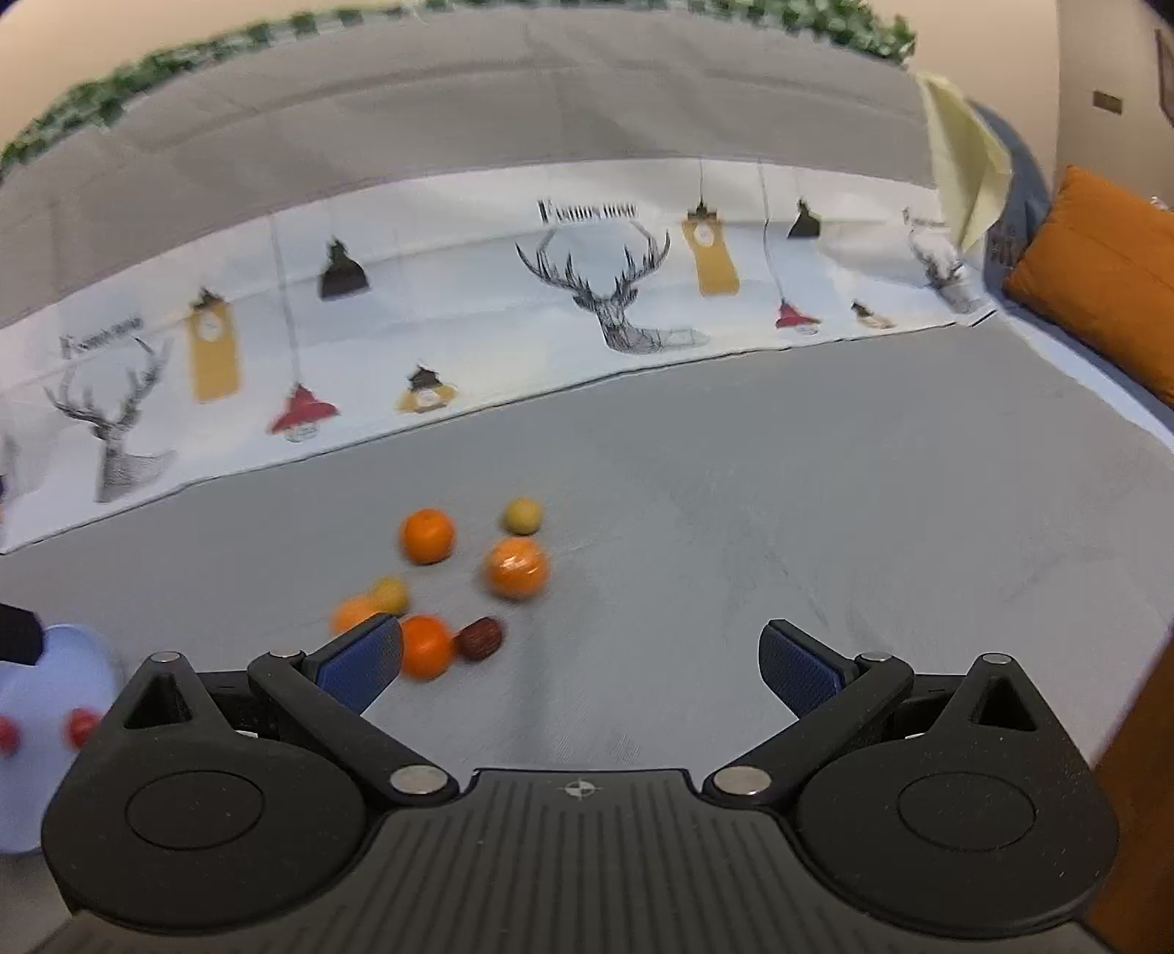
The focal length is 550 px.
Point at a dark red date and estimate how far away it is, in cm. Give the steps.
Location: (479, 637)
Edges: (457, 653), (504, 626)
Size in the image = √((504 − 457)² + (653 − 626)²) = 54 px
Physical size ≈ 3.1 cm
Distance from the camera = focal length × physical size ÷ size in the image = 550 × 3.1 ÷ 54 = 31.6 cm
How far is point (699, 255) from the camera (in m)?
0.630
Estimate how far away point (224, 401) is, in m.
0.497
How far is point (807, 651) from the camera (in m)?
0.106
